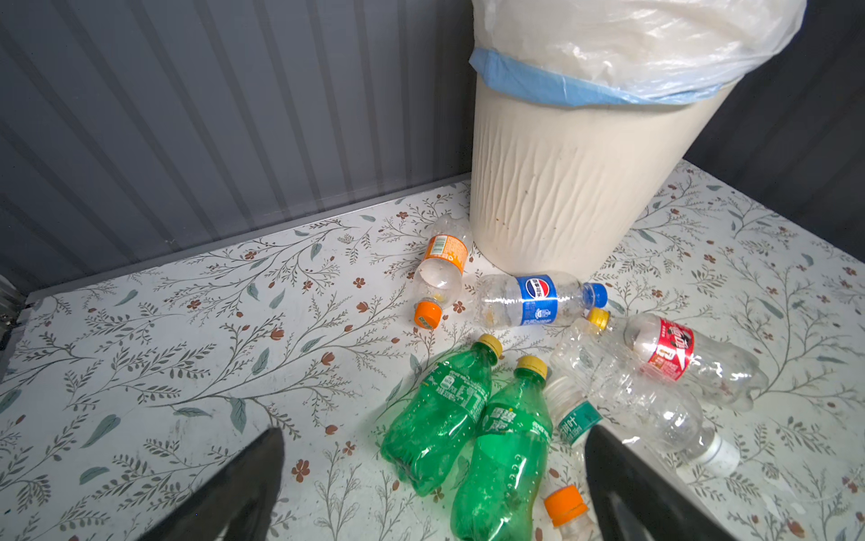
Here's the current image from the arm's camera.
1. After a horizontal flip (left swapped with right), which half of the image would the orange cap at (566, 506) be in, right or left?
left
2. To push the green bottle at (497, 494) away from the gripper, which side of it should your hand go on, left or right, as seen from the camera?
left
